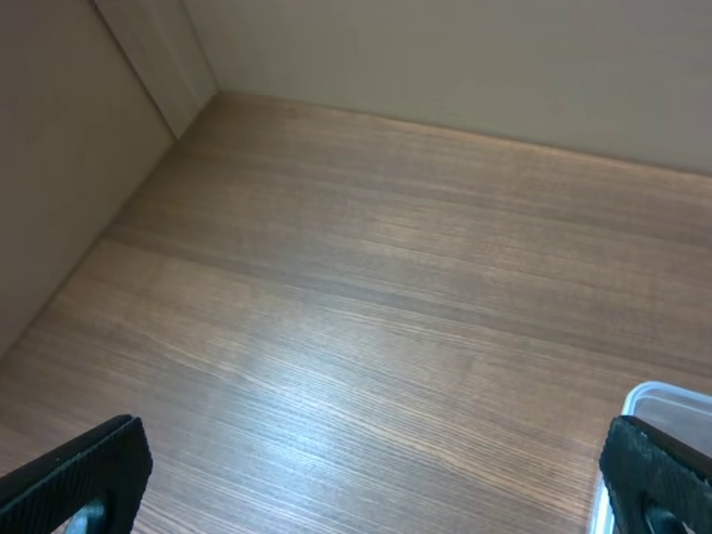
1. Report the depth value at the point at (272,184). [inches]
23.4 inches
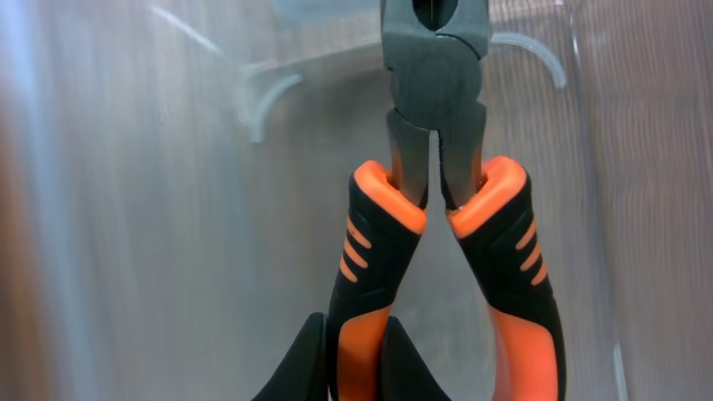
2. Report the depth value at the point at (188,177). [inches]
7.3 inches
